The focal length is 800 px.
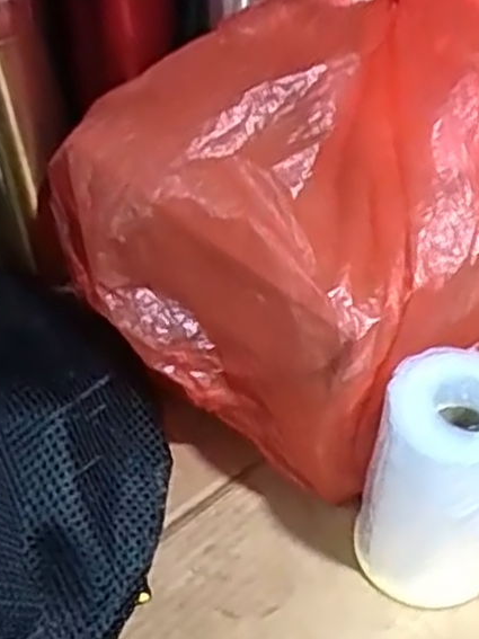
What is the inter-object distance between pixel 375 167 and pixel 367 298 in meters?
0.065

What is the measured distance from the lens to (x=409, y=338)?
0.334m

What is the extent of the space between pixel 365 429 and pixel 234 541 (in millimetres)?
88

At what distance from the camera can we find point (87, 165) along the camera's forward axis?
39.4 cm

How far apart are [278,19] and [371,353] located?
17.4cm

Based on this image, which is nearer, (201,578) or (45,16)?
(201,578)

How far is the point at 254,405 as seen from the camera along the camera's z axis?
0.385 meters

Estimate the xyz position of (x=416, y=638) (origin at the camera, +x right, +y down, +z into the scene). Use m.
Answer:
(0.080, 0.144, 0.343)

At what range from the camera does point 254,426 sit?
394mm

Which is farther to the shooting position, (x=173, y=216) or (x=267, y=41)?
(x=267, y=41)

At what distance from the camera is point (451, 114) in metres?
0.344

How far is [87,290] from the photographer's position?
45.7 centimetres

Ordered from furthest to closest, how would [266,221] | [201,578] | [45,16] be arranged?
1. [45,16]
2. [201,578]
3. [266,221]

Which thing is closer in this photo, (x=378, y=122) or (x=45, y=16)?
(x=378, y=122)

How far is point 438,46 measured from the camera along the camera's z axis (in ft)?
1.213

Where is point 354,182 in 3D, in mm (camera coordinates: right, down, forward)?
(49, -57, 352)

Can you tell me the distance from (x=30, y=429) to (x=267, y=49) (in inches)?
8.02

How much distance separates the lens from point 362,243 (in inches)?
13.19

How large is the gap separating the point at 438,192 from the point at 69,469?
0.638ft

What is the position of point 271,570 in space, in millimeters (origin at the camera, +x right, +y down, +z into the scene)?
(15, 120, 371)

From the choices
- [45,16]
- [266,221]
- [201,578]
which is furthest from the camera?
[45,16]

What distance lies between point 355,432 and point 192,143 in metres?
0.141

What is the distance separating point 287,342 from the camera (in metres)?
0.341
